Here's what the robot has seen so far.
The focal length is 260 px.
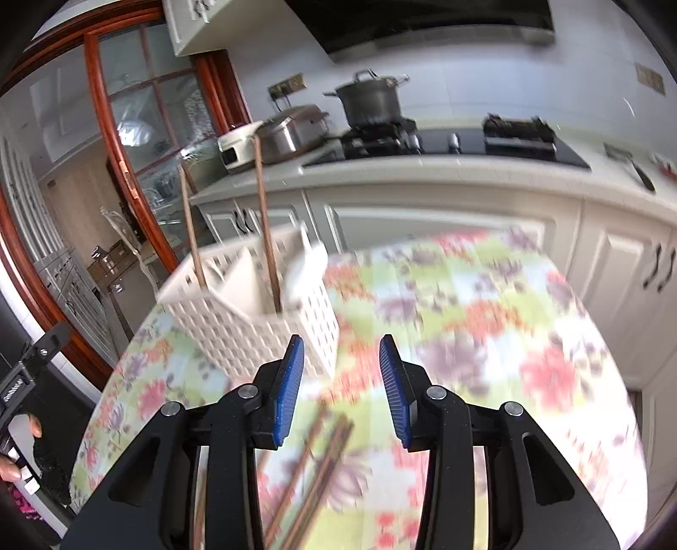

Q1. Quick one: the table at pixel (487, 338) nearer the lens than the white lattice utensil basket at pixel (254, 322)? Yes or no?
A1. No

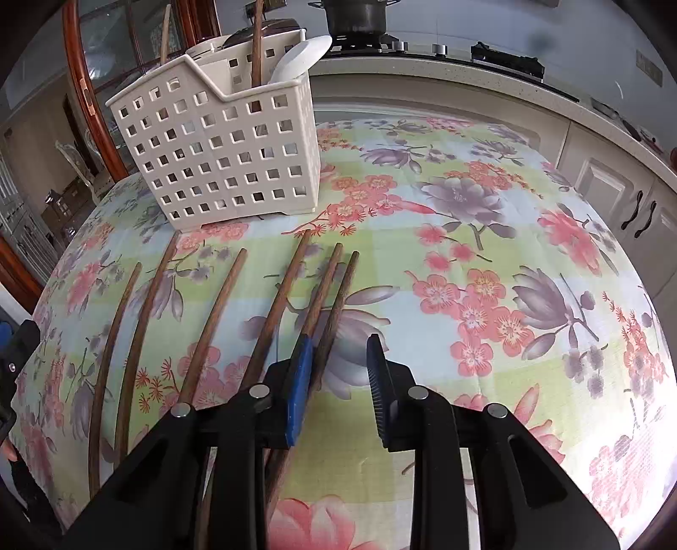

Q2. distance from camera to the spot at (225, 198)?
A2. 19.0 centimetres

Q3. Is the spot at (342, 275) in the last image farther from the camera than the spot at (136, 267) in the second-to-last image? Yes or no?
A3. No

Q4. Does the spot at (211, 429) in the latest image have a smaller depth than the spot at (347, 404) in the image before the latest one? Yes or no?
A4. Yes

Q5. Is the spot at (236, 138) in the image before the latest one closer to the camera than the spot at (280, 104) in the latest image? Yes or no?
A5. No

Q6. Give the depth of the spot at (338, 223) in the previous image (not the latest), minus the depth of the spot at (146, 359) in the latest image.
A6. 63.3 centimetres

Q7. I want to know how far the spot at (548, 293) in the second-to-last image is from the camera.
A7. 27.0 centimetres

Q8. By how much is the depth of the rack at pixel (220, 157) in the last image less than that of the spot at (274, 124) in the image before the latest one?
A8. 72.9 centimetres

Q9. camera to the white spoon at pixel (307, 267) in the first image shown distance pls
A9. 21.6 centimetres

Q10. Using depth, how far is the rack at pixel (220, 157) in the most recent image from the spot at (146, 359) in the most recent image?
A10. 15.2 centimetres

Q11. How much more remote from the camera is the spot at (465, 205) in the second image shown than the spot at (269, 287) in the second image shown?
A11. 3.6 centimetres

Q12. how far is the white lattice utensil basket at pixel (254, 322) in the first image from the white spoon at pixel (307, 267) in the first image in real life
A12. 6.6 centimetres

